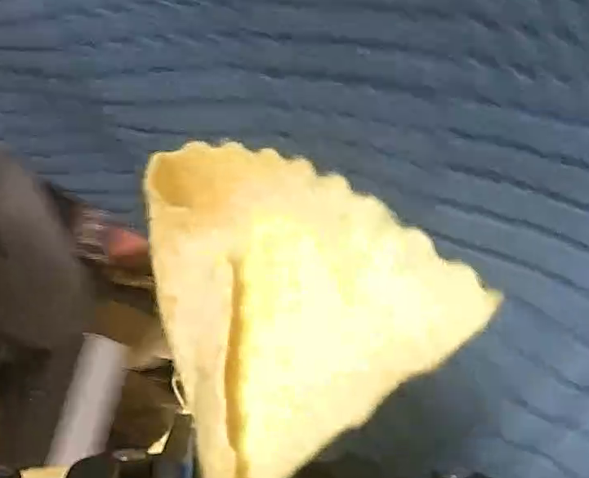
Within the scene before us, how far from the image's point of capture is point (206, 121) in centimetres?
20.7

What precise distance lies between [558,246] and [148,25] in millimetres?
144

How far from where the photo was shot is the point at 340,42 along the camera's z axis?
170 millimetres

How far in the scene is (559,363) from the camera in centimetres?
17.3

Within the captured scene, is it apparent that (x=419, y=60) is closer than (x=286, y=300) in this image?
No

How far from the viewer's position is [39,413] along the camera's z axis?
23.16 inches

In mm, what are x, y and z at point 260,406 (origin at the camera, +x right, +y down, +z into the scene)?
(-5, 27, 94)

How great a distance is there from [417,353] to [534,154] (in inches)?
3.84

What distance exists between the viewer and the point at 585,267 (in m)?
0.168

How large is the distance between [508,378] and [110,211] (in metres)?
0.195

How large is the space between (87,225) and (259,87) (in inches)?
31.81

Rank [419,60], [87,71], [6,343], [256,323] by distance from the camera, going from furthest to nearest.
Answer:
[6,343]
[87,71]
[419,60]
[256,323]

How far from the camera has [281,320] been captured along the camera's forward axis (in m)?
0.101

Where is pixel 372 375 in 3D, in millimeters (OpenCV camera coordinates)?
(12, 21, 93)

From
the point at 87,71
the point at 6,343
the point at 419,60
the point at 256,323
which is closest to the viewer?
the point at 256,323

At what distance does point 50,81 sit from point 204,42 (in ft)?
0.234

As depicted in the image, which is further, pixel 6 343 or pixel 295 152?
pixel 6 343

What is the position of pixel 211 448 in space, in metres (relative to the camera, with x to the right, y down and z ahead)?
(-0.013, 0.033, 0.093)

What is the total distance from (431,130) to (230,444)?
12.0cm

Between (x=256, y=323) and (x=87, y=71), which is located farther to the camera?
(x=87, y=71)

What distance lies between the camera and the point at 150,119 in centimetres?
21.4

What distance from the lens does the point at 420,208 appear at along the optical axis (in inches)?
7.86

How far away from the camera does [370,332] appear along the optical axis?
97 mm
